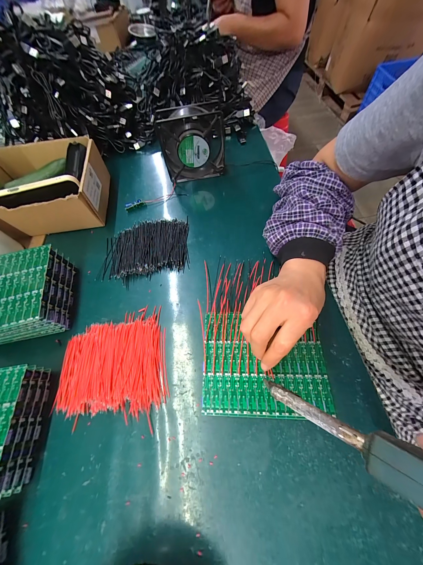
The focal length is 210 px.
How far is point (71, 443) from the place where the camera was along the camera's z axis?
0.254m

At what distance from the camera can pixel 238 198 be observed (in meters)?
0.436

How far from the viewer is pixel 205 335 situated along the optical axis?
0.936ft

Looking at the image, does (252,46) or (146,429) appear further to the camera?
(252,46)

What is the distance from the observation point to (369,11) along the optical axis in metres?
1.192

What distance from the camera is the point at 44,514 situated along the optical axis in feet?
0.738

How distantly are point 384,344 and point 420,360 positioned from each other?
0.139 ft

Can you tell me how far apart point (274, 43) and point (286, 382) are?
1078 mm

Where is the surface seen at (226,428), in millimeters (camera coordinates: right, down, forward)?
(18, 174, 245)

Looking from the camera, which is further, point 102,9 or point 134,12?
point 134,12

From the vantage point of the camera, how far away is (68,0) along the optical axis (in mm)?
1019

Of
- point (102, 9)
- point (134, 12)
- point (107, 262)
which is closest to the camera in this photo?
point (107, 262)

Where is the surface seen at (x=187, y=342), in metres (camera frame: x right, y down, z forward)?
(-0.035, 0.086, 0.297)

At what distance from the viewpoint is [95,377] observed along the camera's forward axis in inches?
10.59

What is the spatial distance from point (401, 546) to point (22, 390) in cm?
41.8

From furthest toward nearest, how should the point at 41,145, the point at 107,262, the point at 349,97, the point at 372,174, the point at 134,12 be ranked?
the point at 349,97 > the point at 134,12 > the point at 41,145 > the point at 107,262 > the point at 372,174

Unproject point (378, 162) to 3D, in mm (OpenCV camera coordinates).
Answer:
(199, -143, 245)

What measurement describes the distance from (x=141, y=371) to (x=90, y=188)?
1.092ft

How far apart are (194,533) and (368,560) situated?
161 mm

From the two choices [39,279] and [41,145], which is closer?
[39,279]

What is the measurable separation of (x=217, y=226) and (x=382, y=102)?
26.0 cm

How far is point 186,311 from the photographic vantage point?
0.320 m

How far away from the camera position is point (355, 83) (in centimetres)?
146.2
